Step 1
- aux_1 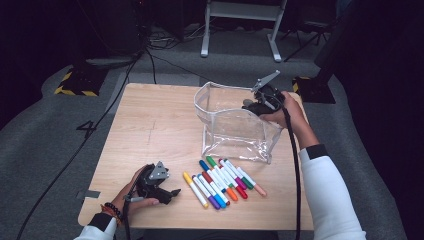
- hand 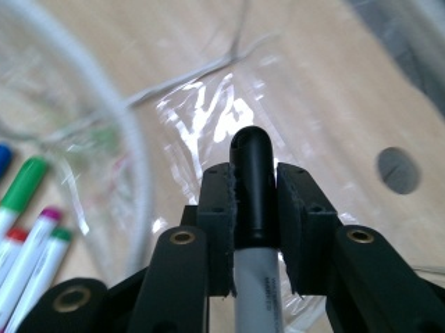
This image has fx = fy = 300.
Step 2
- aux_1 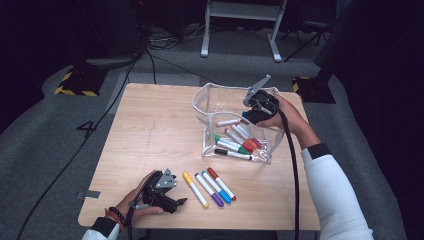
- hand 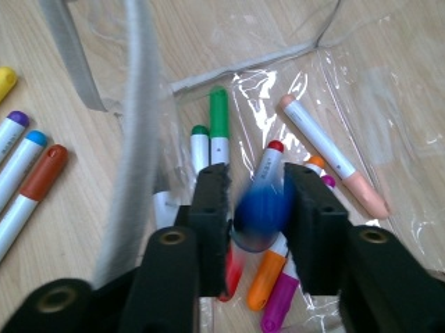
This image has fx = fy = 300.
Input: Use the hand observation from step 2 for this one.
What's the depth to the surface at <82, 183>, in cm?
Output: 25.4
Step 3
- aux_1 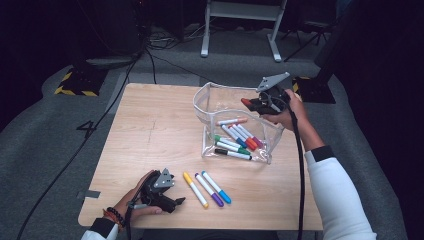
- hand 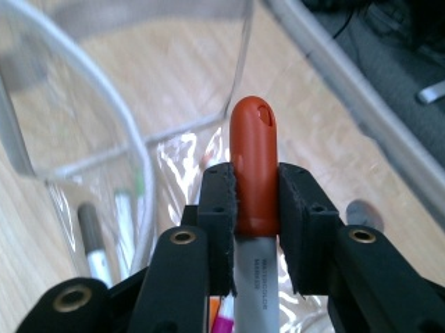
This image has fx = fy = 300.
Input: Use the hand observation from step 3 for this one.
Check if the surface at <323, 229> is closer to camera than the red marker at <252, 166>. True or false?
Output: True.
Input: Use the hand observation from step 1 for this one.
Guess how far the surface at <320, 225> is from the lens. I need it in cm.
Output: 7.3
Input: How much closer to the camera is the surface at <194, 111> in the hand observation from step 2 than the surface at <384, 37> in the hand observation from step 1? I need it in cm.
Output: 7.3
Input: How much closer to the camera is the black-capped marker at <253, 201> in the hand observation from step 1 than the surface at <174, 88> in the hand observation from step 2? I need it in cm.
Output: 17.4
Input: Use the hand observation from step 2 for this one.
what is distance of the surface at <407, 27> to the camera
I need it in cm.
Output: 30.0
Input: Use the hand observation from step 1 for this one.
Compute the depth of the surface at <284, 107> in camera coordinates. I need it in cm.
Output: 30.1
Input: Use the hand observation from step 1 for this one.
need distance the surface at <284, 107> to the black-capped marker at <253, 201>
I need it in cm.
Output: 22.6
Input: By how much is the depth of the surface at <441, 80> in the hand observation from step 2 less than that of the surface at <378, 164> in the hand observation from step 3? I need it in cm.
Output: 8.8
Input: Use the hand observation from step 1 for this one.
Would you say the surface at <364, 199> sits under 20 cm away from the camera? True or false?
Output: False.
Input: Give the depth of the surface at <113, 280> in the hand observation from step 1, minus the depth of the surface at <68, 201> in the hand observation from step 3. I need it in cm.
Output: -3.9
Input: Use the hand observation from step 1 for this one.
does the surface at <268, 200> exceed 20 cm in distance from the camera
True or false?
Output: False.
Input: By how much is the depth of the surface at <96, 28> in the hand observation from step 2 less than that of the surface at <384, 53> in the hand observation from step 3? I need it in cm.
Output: 123.1
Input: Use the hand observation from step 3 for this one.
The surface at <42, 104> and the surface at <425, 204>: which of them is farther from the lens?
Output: surface at <425, 204>
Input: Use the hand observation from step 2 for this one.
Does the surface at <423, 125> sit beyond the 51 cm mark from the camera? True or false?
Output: False.
